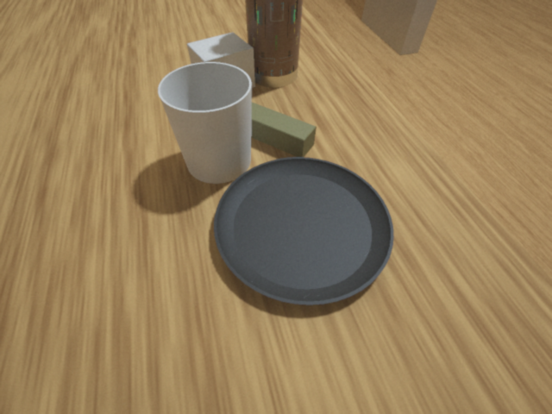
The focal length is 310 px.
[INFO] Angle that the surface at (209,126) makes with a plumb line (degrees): 3
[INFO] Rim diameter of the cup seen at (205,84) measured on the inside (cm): 7.3
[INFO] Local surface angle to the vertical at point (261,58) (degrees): 0
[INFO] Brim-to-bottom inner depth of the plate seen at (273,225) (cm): 0.9
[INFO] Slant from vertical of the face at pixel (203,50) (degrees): 90
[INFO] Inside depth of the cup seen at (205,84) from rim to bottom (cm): 8.2
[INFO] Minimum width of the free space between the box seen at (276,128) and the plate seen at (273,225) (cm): 1.0
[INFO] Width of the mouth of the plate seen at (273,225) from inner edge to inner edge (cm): 14.6
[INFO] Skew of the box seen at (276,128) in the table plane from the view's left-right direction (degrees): 32
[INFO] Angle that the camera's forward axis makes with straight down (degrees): 38
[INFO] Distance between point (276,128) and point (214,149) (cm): 8.0
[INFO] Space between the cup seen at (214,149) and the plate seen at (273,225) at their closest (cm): 0.8
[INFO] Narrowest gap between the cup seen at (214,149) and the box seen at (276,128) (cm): 1.3
